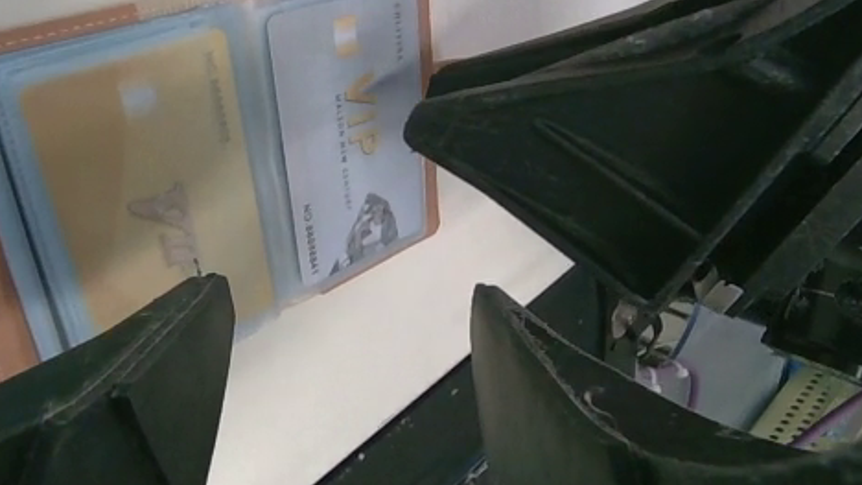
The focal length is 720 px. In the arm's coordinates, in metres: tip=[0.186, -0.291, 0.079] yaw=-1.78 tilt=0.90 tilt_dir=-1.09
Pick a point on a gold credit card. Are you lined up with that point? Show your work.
Gold credit card: at (135, 133)
Going straight down, the gripper lands at: (183, 208)
Error right in the image ≈ -0.012 m
Error up in the image ≈ 0.023 m
Image right, in the arm's axes = (cos(yaw), sin(yaw)) = (cos(-1.78), sin(-1.78)) = (-0.208, -0.978)
Image up, in the arm's axes = (-sin(yaw), cos(yaw)) = (0.978, -0.208)
Move = error right × image right + error up × image up = -0.012 × (-0.208, -0.978) + 0.023 × (0.978, -0.208) = (0.025, 0.007) m
Goal = tip + move = (0.186, -0.291) + (0.025, 0.007) = (0.211, -0.284) m
Distance to move = √(0.025² + 0.007²) = 0.026 m
Lined up (within 0.02 m)? 0.026 ≥ 0.02, so no
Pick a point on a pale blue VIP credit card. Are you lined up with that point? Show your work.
Pale blue VIP credit card: at (345, 54)
Going straight down, the gripper lands at: (183, 208)
Error right in the image ≈ 0.058 m
Error up in the image ≈ 0.035 m
Image right, in the arm's axes = (cos(yaw), sin(yaw)) = (cos(-1.78), sin(-1.78)) = (-0.208, -0.978)
Image up, in the arm's axes = (-sin(yaw), cos(yaw)) = (0.978, -0.208)
Move = error right × image right + error up × image up = 0.058 × (-0.208, -0.978) + 0.035 × (0.978, -0.208) = (0.022, -0.064) m
Goal = tip + move = (0.186, -0.291) + (0.022, -0.064) = (0.208, -0.355) m
Distance to move = √(0.022² + (-0.064)²) = 0.068 m
Lined up (within 0.02 m)? 0.068 ≥ 0.02, so no
